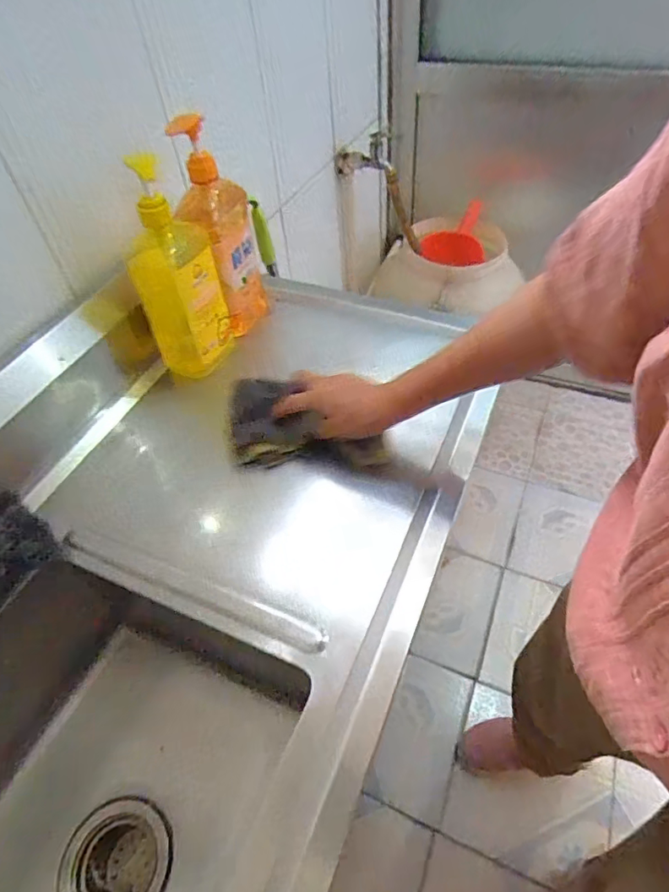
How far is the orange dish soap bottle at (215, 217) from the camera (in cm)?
65.5
